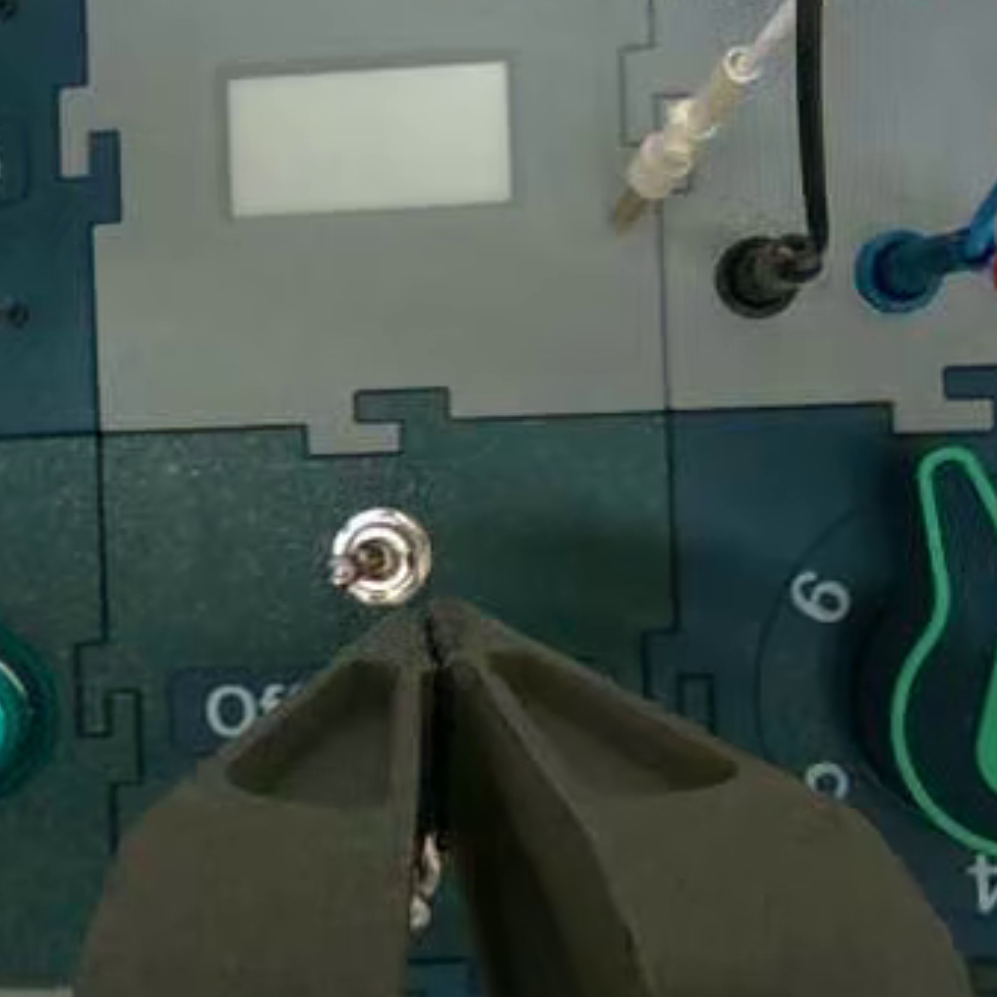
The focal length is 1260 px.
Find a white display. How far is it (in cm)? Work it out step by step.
Location: (370, 140)
Edges: (229, 147), (509, 132)
Apparent size = √((509 − 229)² + (147 − 132)²) = 280 px
Real size ≈ 5.1 cm
Distance from the camera = focal length × real size / apparent size = 1260 × 5.1 / 280 = 22.9 cm
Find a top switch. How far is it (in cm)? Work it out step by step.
Location: (376, 558)
Edges: (328, 557), (432, 557)
Apparent size = 432 − 328 = 104 px
Real size ≈ 1.8 cm
Distance from the camera = focal length × real size / apparent size = 1260 × 1.8 / 104 = 21.8 cm
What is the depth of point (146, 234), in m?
0.231
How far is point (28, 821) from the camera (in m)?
0.233
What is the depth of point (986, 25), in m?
0.214
